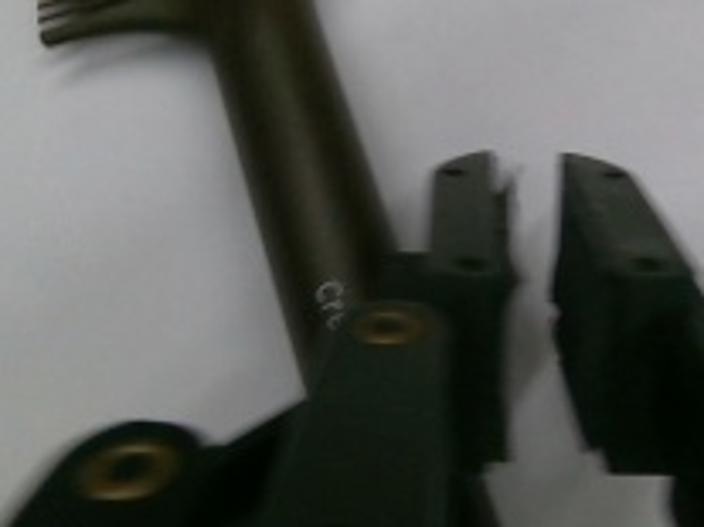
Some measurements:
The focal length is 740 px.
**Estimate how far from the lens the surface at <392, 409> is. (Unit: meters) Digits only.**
0.062

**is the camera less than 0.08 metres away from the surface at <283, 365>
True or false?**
false

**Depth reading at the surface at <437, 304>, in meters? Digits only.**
0.076

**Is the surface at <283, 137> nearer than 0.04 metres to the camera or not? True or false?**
false

